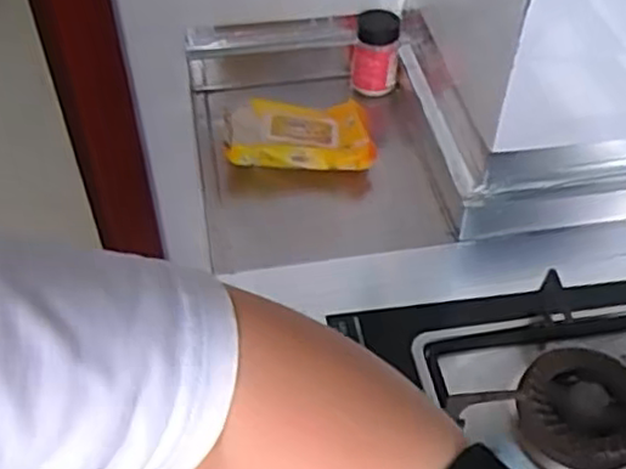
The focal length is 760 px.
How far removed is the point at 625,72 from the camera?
812mm

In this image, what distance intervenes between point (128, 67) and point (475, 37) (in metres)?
0.473

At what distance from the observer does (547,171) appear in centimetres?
85.4

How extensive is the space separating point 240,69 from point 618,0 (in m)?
0.498

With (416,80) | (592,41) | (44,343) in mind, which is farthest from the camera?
(416,80)

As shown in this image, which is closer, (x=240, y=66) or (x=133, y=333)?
(x=133, y=333)

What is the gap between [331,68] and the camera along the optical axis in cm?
107.1

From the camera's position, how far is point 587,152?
2.798 ft

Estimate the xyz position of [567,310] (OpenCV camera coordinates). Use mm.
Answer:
(267, 80, 803)

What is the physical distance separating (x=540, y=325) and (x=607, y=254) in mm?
153

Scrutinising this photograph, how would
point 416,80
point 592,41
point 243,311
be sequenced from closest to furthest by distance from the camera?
1. point 243,311
2. point 592,41
3. point 416,80

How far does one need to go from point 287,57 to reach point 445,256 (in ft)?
1.215

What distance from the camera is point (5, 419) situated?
0.233m

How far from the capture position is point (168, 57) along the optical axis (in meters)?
1.035

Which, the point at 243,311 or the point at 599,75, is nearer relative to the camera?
the point at 243,311

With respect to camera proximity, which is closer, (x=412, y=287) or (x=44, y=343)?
(x=44, y=343)

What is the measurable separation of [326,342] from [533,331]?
550mm

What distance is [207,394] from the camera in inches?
10.29

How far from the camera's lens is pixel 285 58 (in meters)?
1.054

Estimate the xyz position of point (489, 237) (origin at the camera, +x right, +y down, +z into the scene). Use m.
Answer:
(0.203, 0.004, 0.881)

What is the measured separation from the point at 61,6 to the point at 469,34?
542mm

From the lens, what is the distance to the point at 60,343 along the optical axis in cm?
24.2

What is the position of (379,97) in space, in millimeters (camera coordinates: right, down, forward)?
(94, -192, 1074)
